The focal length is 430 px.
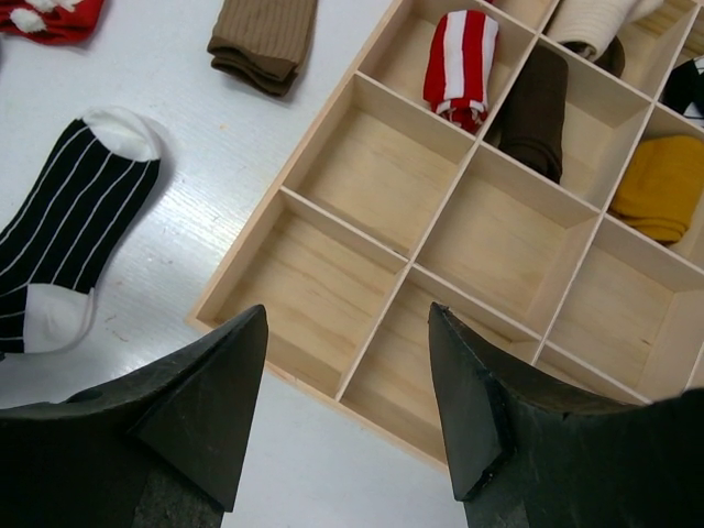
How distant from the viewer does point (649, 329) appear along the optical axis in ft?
1.182

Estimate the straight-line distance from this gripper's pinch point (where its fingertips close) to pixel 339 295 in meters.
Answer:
0.194

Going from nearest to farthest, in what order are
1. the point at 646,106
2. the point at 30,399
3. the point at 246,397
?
1. the point at 246,397
2. the point at 30,399
3. the point at 646,106

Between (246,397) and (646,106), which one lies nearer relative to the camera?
(246,397)

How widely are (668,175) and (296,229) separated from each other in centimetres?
30.0

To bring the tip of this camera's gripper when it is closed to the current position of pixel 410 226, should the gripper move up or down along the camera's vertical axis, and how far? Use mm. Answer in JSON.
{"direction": "up", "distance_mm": 48}

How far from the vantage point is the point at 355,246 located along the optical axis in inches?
13.29

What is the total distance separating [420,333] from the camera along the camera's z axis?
0.342m

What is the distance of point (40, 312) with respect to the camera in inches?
12.54

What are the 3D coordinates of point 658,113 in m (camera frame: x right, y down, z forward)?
(0.243, -0.121, 0.349)

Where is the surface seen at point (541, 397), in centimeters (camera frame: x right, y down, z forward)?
(3.1, 2.3, 7.3)

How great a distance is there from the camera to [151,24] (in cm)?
37.2

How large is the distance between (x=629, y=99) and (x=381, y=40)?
0.210m

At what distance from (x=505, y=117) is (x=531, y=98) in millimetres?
23

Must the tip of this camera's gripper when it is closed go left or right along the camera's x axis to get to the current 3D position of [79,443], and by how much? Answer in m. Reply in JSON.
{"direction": "left", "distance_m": 0.029}

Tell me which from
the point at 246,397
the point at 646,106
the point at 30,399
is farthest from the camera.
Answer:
the point at 646,106

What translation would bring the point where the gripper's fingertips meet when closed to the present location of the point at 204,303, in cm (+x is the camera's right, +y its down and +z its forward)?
(-10.0, 0.9, 13.9)

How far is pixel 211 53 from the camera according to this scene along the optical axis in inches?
13.54

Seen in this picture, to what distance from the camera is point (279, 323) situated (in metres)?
0.335

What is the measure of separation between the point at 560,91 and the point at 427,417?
27.5cm

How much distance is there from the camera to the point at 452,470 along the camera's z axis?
11.2 cm

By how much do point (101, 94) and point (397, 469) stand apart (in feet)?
1.271

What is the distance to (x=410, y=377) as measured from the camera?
33.6cm

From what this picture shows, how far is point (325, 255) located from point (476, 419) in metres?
0.268

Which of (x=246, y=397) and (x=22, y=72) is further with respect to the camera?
(x=22, y=72)

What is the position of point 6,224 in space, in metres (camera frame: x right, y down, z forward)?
(-0.278, -0.029, 0.335)

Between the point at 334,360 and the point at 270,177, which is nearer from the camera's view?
the point at 334,360
